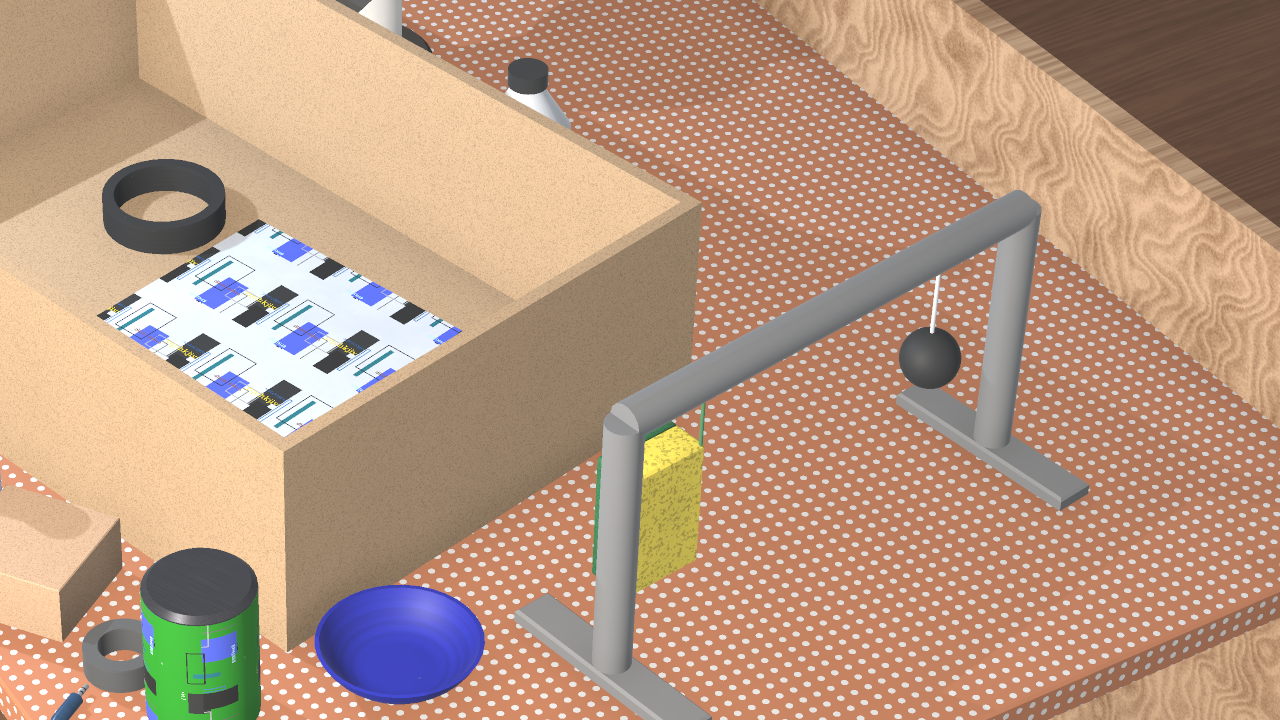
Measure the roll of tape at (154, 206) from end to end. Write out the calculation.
Physical size ~ 9.3 cm
Edges: (102, 206), (225, 206)
Size in pixels = 225 - 102 = 123 px
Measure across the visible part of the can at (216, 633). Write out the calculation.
Physical size ~ 7.3 cm
Edges: (142, 635), (258, 633)
Size in pixels = sqrt((258 - 142)**2 + (635 - 633)**2) = 116 px
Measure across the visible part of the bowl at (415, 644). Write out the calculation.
Physical size ~ 11.1 cm
Edges: (315, 644), (484, 644)
Size in pixels = 484 - 315 = 169 px
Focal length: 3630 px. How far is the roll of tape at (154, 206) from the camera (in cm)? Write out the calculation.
Distance = focal length * physical size / size in pixels = 3630 * 9.3 / 123 = 274.5 cm
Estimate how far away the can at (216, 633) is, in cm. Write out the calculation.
Distance = focal length * physical size / size in pixels = 3630 * 7.3 / 116 = 228.4 cm
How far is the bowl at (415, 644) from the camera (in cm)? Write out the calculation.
Distance = focal length * physical size / size in pixels = 3630 * 11.1 / 169 = 238.4 cm
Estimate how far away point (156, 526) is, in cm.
245.1
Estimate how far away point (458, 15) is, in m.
3.047
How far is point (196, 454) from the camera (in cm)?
237.5
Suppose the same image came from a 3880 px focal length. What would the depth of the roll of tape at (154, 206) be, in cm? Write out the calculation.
Distance = focal length * physical size / size in pixels = 3880 * 9.3 / 123 = 293.4 cm
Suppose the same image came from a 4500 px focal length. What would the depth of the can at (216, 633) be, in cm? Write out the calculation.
Distance = focal length * physical size / size in pixels = 4500 * 7.3 / 116 = 283.2 cm
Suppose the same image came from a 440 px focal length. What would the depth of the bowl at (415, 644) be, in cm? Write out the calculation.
Distance = focal length * physical size / size in pixels = 440 * 11.1 / 169 = 28.9 cm
